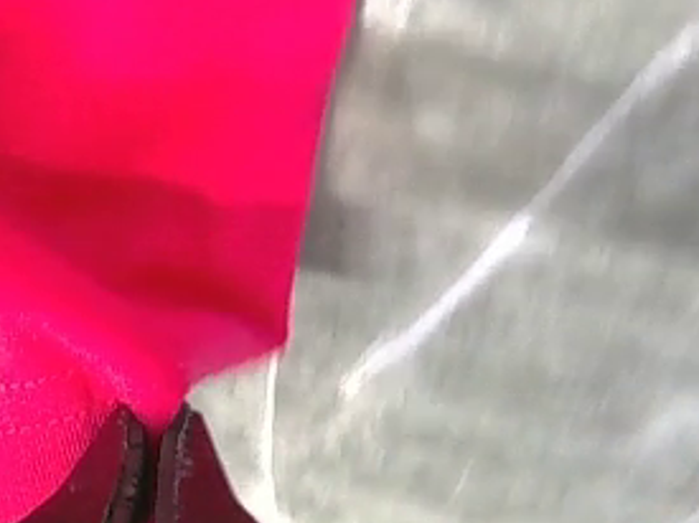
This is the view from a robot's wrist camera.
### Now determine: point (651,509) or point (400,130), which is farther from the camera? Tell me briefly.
Of the two, point (651,509) and point (400,130), the farther is point (651,509).

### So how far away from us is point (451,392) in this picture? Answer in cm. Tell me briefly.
In camera coordinates, point (451,392) has a depth of 22.0 centimeters.

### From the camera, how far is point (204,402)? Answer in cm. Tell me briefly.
Measured from the camera, point (204,402) is 23.6 centimeters away.

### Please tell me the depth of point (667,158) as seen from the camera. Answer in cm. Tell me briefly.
The camera sees point (667,158) at a depth of 18.6 centimeters.

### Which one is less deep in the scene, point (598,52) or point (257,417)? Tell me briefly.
Of point (257,417) and point (598,52), the one nearer the lens is point (598,52).

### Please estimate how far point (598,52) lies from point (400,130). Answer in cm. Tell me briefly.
The direct distance between point (598,52) and point (400,130) works out to 3.7 centimeters.

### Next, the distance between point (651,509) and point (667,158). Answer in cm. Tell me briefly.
distance from point (651,509) to point (667,158) is roughly 8.2 centimeters

